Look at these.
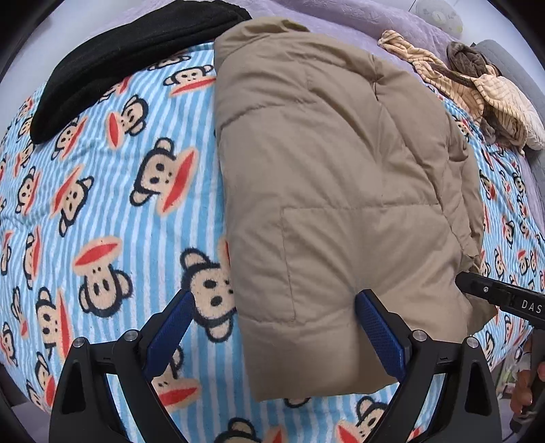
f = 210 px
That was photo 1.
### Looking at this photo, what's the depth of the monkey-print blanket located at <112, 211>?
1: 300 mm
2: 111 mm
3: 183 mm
3

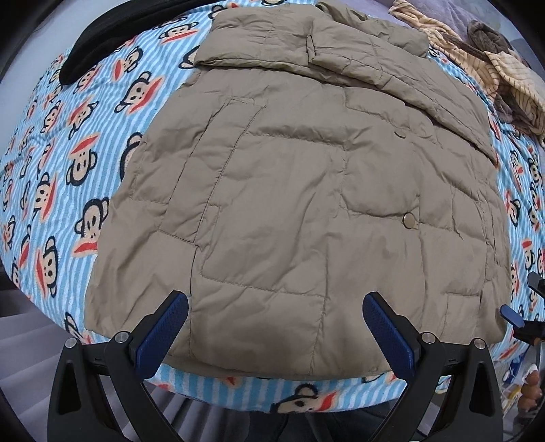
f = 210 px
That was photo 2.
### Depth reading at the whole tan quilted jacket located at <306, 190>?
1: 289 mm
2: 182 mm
2

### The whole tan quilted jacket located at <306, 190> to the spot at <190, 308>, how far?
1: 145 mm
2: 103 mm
1

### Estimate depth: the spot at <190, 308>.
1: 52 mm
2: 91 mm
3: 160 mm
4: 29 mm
3

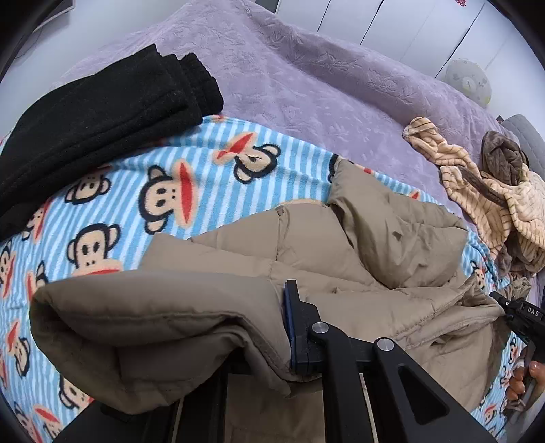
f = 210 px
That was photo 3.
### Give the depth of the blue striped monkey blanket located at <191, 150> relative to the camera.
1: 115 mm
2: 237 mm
2

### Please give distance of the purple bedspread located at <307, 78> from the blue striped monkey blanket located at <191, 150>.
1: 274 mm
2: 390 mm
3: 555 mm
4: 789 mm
2

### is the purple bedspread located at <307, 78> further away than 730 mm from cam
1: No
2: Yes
1

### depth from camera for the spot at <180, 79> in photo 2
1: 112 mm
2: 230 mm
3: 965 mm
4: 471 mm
2

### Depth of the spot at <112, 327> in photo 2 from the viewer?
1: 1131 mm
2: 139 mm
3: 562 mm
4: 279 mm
2

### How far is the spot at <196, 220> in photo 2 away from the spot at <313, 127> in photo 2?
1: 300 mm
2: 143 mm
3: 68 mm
2

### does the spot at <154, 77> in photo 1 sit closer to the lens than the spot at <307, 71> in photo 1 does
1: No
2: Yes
1

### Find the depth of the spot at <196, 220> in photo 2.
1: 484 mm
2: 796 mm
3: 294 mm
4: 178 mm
4

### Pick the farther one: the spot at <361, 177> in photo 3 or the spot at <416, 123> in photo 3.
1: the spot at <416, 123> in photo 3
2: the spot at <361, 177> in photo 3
1

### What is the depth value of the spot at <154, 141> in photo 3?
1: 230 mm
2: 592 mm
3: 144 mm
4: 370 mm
1

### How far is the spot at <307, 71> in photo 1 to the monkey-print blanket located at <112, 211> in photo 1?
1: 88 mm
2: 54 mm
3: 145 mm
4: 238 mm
4

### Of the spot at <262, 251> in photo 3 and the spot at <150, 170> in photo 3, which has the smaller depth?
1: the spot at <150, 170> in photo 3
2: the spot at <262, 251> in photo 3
2

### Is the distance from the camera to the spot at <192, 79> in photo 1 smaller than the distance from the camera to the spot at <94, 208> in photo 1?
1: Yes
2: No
2

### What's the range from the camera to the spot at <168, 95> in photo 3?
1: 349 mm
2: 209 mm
2

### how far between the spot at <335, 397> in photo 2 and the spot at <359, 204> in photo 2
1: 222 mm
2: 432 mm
1

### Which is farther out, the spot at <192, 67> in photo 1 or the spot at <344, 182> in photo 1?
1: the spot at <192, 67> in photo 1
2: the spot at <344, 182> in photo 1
1

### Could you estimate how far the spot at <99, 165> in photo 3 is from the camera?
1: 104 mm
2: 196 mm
2

